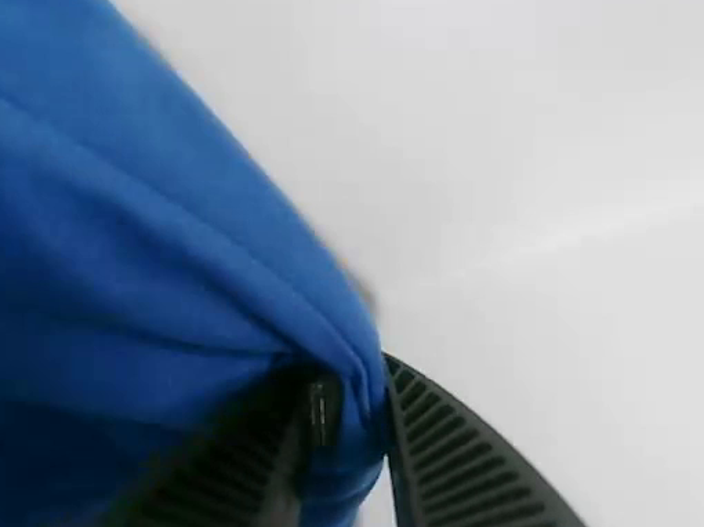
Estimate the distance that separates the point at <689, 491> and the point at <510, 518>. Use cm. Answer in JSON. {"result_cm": 51.0}
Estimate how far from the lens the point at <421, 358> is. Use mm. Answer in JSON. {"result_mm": 710}
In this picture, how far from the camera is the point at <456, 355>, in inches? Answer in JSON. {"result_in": 27.0}
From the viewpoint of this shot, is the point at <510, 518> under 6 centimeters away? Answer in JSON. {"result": false}
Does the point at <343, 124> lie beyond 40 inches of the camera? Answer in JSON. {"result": false}
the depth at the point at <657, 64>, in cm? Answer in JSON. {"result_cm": 52.8}
